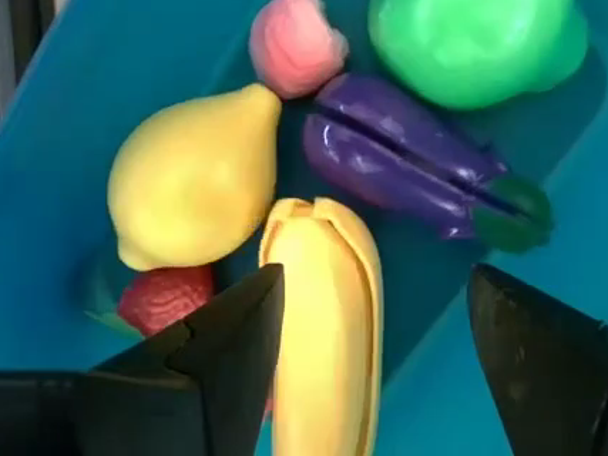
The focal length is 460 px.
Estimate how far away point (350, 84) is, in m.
0.117
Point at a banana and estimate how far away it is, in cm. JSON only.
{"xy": [319, 241], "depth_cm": 11.8}
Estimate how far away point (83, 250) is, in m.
0.147
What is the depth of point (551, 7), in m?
0.097
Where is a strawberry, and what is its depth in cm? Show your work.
Position in the image: (170, 291)
Opposite edges: (123, 318), (210, 268)
Size in the image = sqrt((210 - 123)^2 + (318 - 268)^2) = 100 px
Actual size ≈ 2.9 cm
Distance from the camera = focal length * actual size / size in the image = 460 * 2.9 / 100 = 13.3 cm
